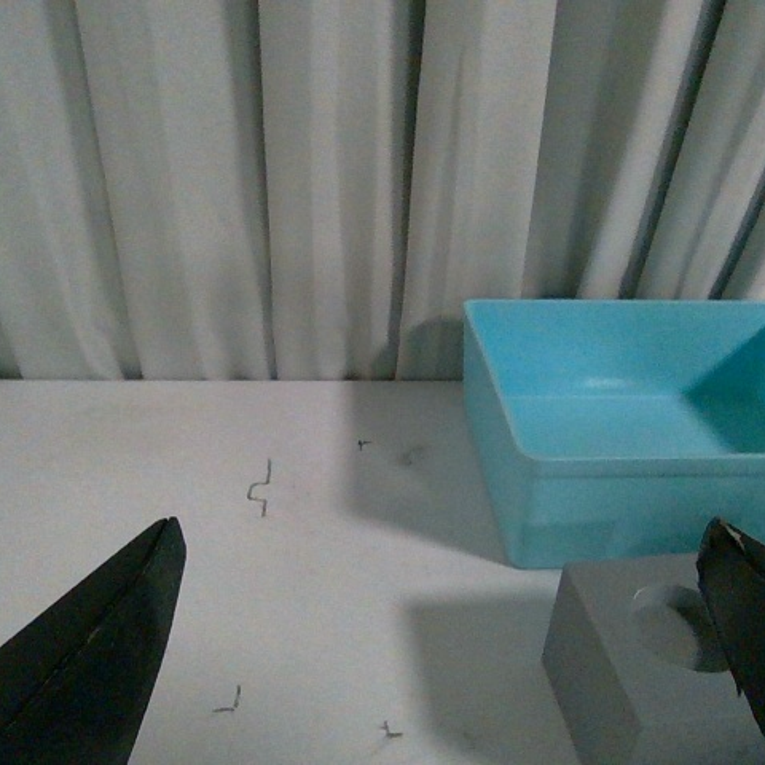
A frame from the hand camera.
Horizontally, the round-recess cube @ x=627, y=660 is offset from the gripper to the right.
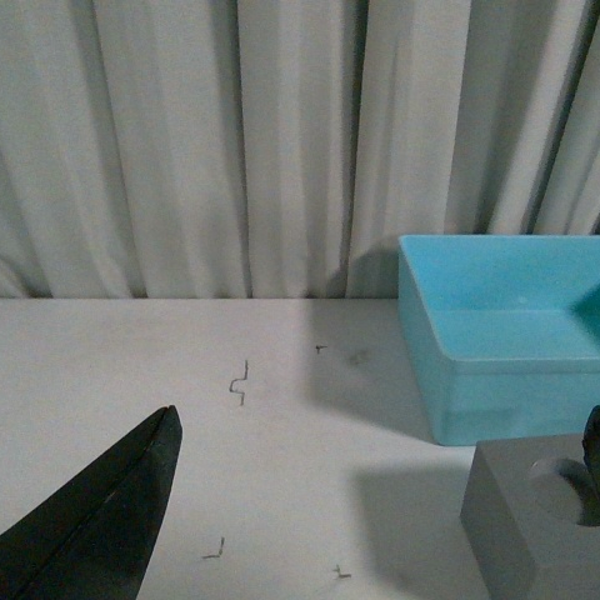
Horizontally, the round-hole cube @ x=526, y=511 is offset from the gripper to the right.
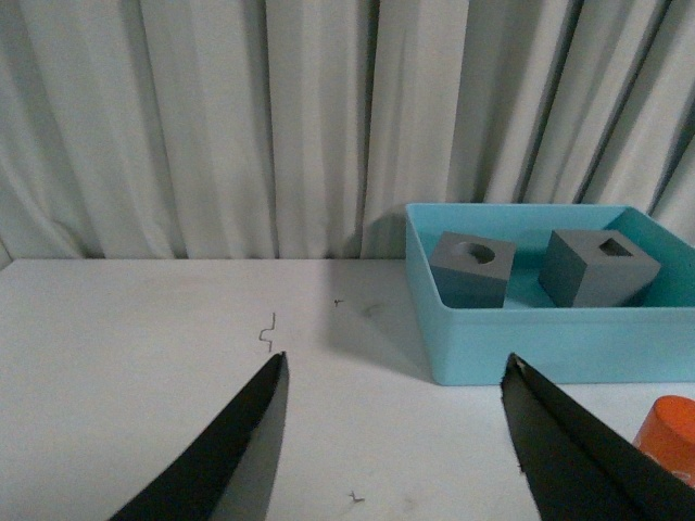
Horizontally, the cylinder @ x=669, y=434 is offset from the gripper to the right.
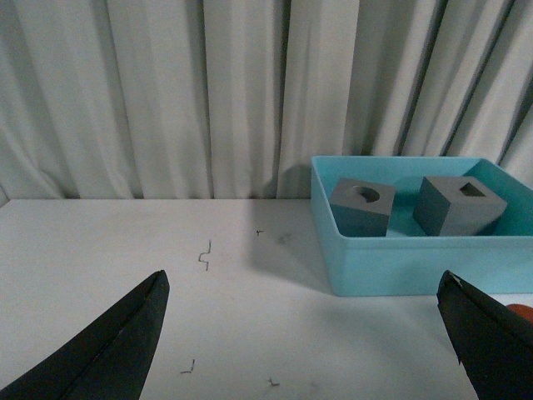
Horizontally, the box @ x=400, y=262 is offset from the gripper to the right.
